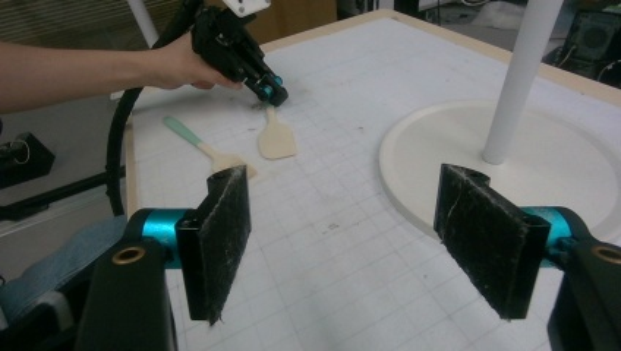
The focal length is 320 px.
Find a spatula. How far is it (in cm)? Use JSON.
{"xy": [277, 139], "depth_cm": 38.0}
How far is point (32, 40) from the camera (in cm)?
205.5
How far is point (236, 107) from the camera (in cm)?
45.2
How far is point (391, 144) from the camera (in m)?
0.330
